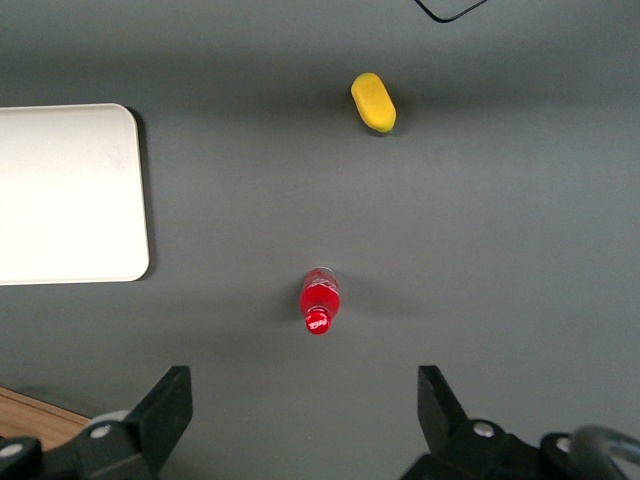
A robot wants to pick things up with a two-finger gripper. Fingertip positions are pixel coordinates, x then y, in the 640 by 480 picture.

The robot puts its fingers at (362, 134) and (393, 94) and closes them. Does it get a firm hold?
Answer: Yes

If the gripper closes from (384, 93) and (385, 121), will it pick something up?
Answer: No

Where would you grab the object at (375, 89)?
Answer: [[350, 118], [393, 94]]

